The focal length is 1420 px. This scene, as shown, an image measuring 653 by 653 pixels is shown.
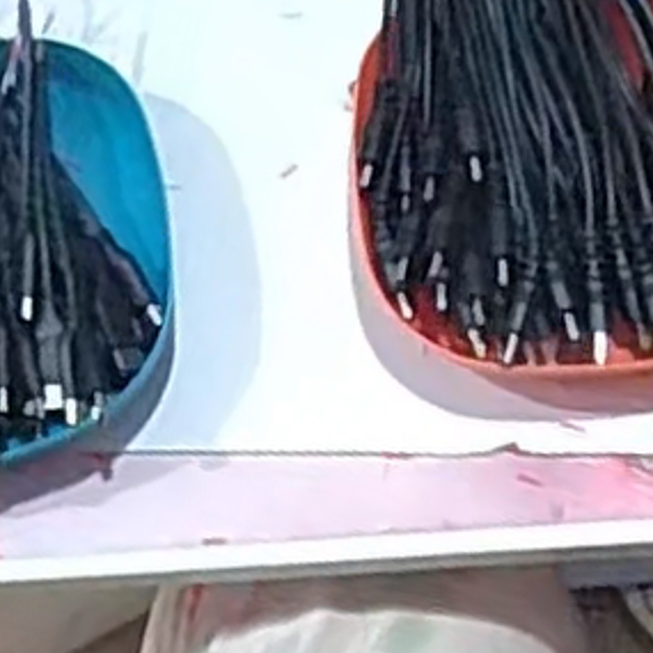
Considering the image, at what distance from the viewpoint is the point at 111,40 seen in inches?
19.23

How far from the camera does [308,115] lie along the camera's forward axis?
468 millimetres

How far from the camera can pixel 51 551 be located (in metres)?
0.417

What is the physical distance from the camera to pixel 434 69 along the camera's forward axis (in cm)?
42.3

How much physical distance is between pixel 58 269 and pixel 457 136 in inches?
4.89

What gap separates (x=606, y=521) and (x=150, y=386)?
0.138m

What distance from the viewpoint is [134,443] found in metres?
0.423

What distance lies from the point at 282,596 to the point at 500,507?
0.078 metres

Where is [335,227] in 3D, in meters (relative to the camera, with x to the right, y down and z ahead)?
(0.003, -0.031, 0.450)

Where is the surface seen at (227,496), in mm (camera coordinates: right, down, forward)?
(-28, 48, 416)

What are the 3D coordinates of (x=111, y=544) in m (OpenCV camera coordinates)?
(-0.060, 0.061, 0.414)

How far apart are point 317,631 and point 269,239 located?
0.120m

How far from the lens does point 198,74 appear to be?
1.581 ft

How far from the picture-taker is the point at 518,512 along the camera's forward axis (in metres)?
0.408

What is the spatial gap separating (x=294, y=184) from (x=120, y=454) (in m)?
0.103

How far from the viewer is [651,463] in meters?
0.406

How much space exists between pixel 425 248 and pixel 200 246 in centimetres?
9.3

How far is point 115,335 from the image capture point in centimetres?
40.9
